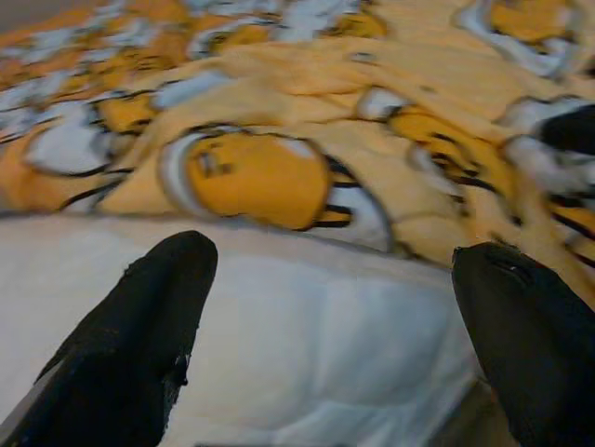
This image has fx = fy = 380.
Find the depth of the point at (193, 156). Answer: Around 338 mm
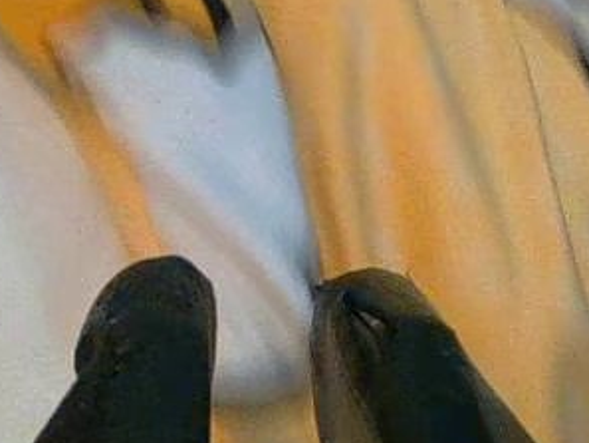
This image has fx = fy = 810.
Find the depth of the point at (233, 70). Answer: Around 216 mm
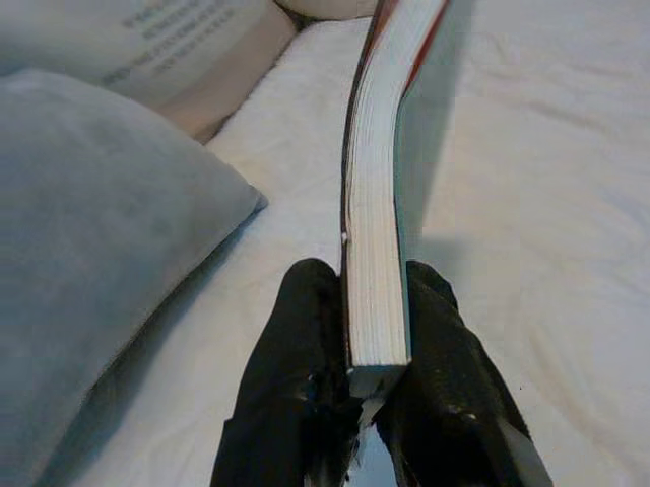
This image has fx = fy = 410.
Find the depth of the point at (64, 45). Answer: Around 428 mm
